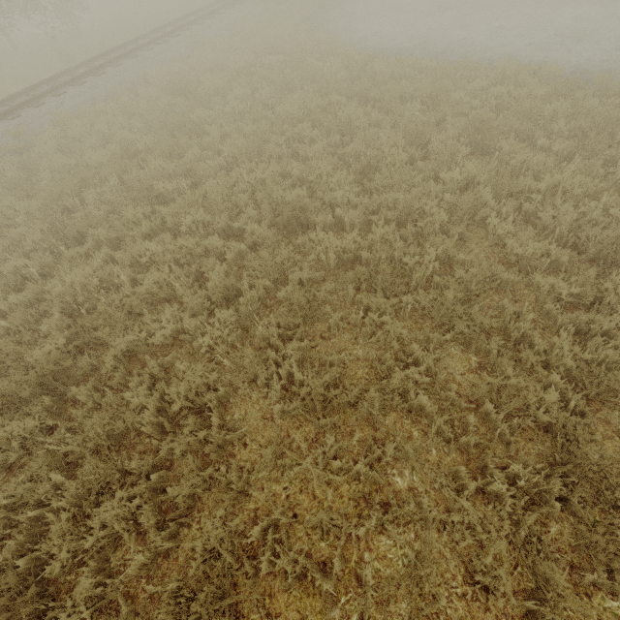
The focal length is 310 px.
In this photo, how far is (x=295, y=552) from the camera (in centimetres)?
302

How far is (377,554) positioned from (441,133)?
8.08m

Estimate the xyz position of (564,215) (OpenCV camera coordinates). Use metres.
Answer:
(3.94, -1.47, 4.81)

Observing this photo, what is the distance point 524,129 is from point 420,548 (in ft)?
26.1

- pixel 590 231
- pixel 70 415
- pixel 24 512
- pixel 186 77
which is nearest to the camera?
pixel 24 512

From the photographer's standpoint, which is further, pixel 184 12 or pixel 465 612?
pixel 184 12

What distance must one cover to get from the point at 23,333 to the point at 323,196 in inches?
221

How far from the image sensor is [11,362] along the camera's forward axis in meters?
4.55

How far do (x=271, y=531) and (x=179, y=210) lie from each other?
563 cm

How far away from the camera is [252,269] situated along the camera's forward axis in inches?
213

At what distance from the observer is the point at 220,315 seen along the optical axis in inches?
183

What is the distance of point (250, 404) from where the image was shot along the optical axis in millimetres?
4121

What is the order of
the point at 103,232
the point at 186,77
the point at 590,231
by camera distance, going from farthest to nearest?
the point at 186,77, the point at 103,232, the point at 590,231

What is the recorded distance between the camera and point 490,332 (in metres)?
4.27

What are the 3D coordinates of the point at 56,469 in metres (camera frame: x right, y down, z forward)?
(-3.22, 2.03, 3.94)

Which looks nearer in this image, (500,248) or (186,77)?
(500,248)

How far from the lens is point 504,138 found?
6.56 m

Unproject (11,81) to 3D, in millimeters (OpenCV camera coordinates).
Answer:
(-14597, -11143, 15141)

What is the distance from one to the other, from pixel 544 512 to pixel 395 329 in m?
2.30

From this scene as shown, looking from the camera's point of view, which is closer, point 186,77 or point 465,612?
point 465,612

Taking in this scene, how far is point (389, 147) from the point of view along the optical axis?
275 inches

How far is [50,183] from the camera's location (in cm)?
795
